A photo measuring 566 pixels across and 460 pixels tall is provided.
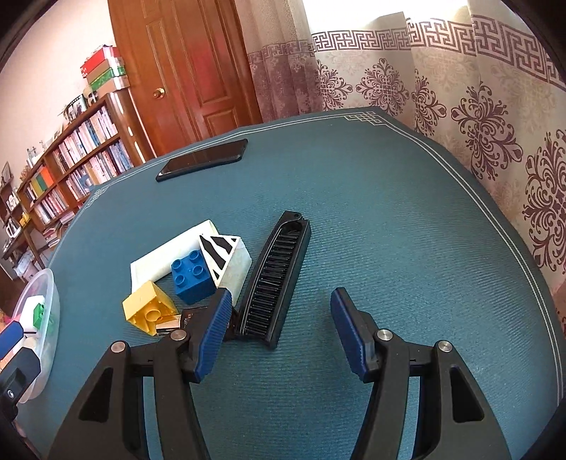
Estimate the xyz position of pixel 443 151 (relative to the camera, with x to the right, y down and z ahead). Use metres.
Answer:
(0.232, -0.119, 0.225)

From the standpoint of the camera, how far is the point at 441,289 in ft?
0.38

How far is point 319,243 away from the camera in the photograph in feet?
0.55

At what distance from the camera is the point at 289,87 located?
0.59 meters

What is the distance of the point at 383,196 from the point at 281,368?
173mm

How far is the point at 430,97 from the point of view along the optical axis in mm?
205

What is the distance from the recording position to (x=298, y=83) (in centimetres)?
57.0

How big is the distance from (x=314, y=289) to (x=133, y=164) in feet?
4.36

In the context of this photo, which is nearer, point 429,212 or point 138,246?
point 429,212

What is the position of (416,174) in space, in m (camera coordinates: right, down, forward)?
(0.157, -0.070, 0.206)

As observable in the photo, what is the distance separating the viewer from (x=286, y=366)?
0.11m

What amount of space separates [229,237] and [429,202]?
0.18 meters

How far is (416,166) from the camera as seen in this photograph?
216 mm

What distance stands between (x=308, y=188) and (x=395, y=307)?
0.15m

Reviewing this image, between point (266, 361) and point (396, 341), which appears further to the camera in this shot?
point (266, 361)

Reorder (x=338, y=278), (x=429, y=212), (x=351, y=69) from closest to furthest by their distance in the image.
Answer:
(x=338, y=278) < (x=429, y=212) < (x=351, y=69)

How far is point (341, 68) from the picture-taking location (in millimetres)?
353
